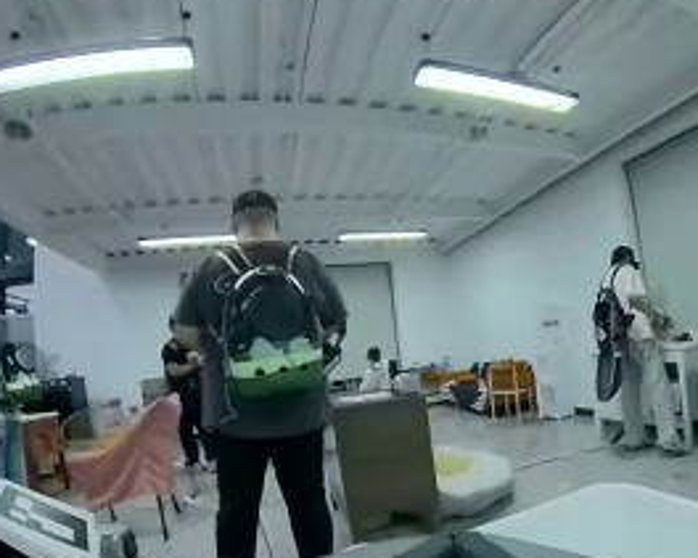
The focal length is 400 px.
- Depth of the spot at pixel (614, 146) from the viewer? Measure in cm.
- Approximately 344.0cm.
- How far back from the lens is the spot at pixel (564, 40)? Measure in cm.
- Approximately 237.2cm.
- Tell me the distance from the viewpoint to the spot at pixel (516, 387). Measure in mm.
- Approximately 4439mm.
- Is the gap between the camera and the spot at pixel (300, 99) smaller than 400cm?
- Yes.
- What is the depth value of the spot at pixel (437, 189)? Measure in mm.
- Approximately 4934mm.
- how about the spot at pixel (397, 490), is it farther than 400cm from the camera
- No.
